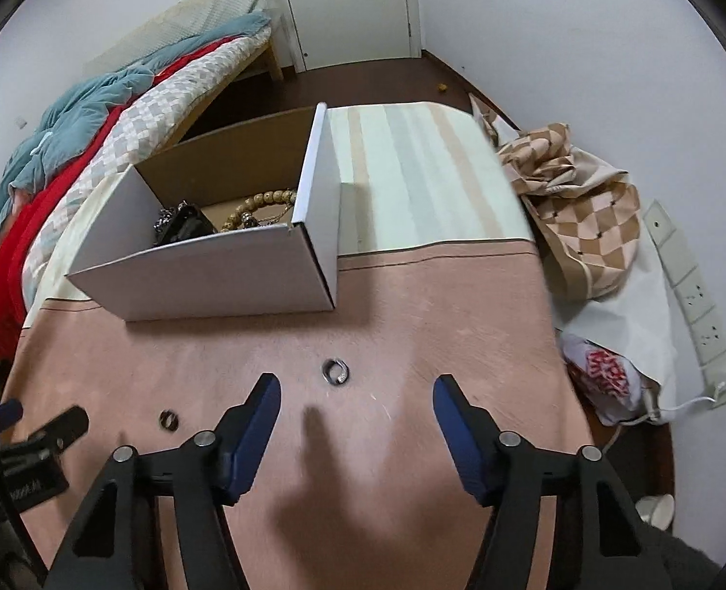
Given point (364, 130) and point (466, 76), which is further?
point (466, 76)

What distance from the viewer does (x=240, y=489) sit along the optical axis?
0.204 ft

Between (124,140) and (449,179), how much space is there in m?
0.66

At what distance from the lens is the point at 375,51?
5.455 feet

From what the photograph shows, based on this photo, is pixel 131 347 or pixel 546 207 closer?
pixel 131 347

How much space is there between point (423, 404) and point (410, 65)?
2.23 metres

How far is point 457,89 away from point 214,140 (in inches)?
65.08

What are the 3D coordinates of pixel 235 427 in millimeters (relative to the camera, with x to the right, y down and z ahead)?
(-37, 39, 75)

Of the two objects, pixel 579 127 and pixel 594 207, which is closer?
pixel 594 207

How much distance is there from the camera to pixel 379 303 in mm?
170

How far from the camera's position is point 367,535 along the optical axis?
0.353ft

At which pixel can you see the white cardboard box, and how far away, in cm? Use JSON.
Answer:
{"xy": [203, 269], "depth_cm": 13.1}

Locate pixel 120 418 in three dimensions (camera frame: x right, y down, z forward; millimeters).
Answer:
(-170, 86, 145)

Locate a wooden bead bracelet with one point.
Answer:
(259, 202)

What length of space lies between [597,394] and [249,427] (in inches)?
23.61

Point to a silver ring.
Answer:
[336, 372]

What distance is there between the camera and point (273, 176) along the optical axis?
22.0 cm

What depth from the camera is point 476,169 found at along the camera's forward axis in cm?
21.9

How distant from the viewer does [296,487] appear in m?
0.12

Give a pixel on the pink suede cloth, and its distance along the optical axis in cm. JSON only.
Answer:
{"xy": [407, 313], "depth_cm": 16.5}

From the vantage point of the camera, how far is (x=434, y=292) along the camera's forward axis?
0.17 m

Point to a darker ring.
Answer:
(168,419)
